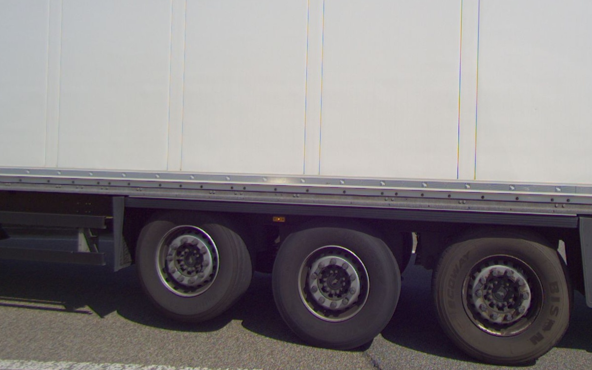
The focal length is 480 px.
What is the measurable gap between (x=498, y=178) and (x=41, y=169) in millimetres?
4060

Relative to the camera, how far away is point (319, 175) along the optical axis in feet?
12.7

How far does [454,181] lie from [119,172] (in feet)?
9.50

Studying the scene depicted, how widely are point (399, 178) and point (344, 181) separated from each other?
431 millimetres

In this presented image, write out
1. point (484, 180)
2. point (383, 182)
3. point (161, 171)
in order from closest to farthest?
point (484, 180), point (383, 182), point (161, 171)

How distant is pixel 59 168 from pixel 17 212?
1.95 metres

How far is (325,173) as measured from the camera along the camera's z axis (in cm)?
421

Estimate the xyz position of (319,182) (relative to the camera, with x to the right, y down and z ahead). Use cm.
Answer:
(20, -3, 391)

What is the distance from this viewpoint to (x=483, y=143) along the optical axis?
381 centimetres

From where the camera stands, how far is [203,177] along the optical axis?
13.7 feet

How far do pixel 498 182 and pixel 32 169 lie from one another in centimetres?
410

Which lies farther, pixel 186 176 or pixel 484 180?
pixel 186 176

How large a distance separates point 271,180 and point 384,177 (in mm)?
945

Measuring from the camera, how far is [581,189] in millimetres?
3273

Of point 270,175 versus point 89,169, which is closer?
point 270,175

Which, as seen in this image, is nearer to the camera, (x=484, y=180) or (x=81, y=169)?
(x=484, y=180)

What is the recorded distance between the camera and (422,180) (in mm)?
3605

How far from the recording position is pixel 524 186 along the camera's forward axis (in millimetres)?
3390

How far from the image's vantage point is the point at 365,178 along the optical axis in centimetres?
373

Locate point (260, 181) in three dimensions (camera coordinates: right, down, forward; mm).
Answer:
(-291, -31, 4195)

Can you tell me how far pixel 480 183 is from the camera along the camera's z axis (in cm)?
347

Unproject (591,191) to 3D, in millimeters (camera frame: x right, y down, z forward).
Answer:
(2128, 46, 3299)

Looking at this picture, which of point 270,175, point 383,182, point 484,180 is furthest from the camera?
point 270,175
